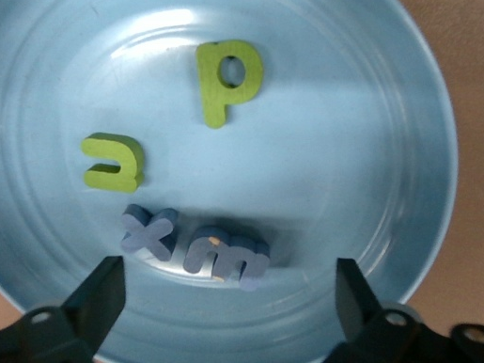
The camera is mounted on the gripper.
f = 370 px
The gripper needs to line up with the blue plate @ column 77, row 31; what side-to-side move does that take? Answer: Left 5.7 cm.
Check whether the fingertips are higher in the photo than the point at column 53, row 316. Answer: Yes.
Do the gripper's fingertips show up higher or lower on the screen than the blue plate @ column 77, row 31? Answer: Lower.
